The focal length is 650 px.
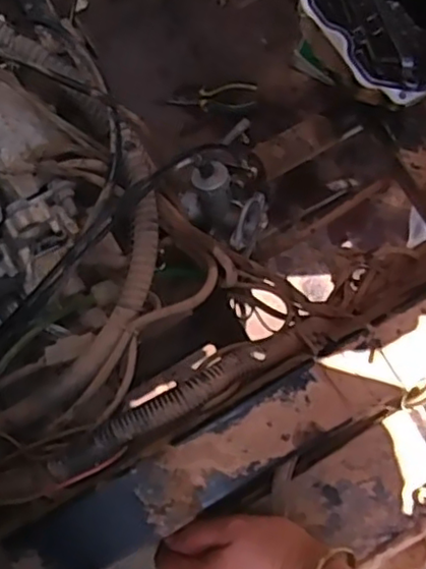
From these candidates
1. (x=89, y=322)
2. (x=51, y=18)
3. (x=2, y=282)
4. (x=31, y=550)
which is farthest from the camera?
(x=51, y=18)

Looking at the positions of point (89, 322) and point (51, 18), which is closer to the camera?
point (89, 322)

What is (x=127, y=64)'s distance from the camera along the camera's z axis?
40.18 inches

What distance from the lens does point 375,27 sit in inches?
22.95

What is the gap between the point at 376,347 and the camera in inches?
17.03

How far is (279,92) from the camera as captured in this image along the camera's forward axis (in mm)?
1038

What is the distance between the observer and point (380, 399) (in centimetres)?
43.4

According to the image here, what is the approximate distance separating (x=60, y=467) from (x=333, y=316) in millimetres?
224

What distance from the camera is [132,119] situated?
0.54 meters

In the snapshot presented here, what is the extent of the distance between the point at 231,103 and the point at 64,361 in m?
0.62

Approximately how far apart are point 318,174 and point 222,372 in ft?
2.10

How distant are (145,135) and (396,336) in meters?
0.27

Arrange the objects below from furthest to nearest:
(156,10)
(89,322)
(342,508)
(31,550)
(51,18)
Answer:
(156,10) > (51,18) > (89,322) > (342,508) > (31,550)

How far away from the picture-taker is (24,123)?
556 millimetres

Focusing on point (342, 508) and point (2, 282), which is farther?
point (2, 282)

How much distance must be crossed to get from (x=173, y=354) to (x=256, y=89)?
1.615 ft

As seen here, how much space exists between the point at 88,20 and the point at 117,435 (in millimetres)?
787

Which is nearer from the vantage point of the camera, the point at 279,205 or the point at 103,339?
the point at 103,339

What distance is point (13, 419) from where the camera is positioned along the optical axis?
1.639ft

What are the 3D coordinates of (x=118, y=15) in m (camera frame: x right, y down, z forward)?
(-0.152, -0.432, 1.013)

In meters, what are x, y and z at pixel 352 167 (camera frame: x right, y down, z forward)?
(0.221, -0.187, 1.028)

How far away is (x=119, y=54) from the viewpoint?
101.6 centimetres

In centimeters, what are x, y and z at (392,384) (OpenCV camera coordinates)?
(11.8, 6.5, 43.3)
